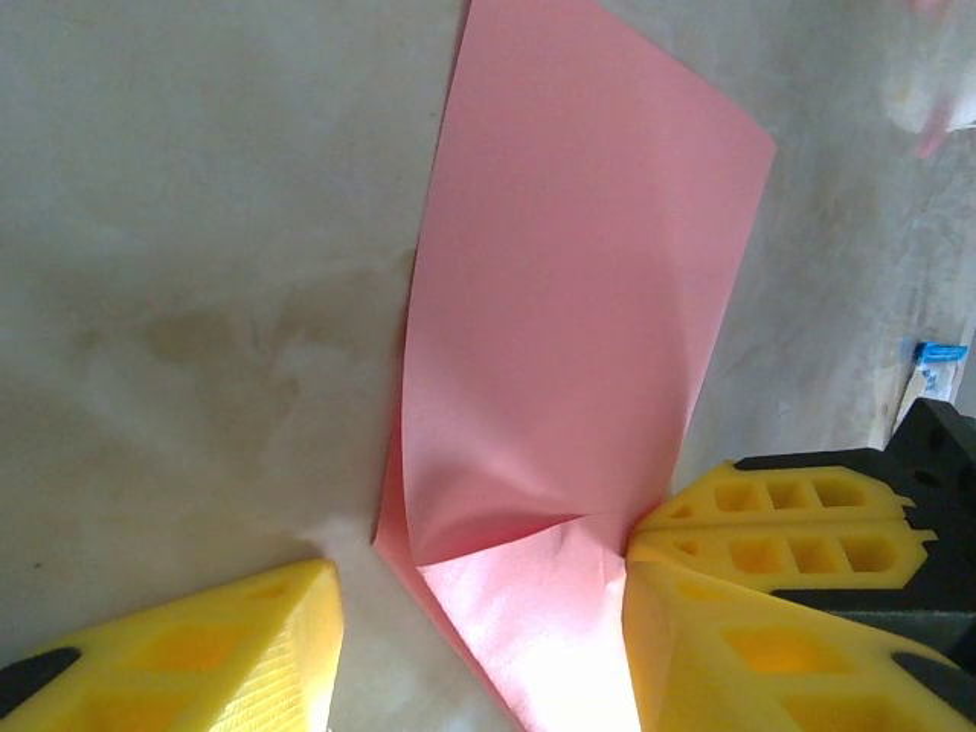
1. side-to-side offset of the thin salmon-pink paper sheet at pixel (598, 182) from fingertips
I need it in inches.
right 0.9 inches
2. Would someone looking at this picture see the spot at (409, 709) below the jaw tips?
yes
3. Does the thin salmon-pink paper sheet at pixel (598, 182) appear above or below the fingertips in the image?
above
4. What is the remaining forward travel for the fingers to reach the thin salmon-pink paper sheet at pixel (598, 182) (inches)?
2.0 inches
